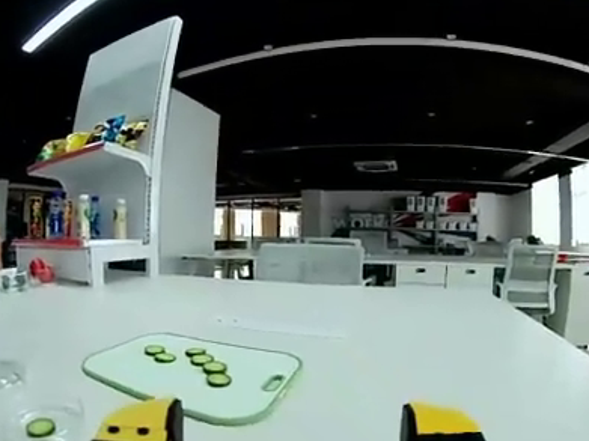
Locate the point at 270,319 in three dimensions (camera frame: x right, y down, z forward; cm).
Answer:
(-5.3, 21.6, 66.6)

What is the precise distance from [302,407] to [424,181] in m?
5.790

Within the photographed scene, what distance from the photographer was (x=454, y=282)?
2246 mm

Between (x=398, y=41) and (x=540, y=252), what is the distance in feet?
7.013

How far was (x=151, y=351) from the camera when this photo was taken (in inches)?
16.17

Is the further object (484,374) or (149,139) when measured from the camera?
(149,139)

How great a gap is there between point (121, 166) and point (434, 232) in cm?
530.2

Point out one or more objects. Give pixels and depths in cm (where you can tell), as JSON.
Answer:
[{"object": "cutting board", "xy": [193, 377], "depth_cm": 35.0}, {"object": "petri dish", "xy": [44, 425]}]

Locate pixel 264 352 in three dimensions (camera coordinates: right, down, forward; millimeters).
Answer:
(-46, 201, 453)

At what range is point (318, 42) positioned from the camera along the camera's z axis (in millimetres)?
2579

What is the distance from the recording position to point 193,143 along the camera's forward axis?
3438 mm

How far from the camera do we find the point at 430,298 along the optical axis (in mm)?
882

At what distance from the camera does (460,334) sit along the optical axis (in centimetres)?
51.9

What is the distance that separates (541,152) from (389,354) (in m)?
5.576

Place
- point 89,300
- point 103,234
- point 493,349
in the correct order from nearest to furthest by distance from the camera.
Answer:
point 493,349
point 89,300
point 103,234

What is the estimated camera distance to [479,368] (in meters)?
0.365

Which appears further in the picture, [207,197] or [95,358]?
[207,197]

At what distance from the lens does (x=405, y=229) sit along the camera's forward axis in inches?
217.43
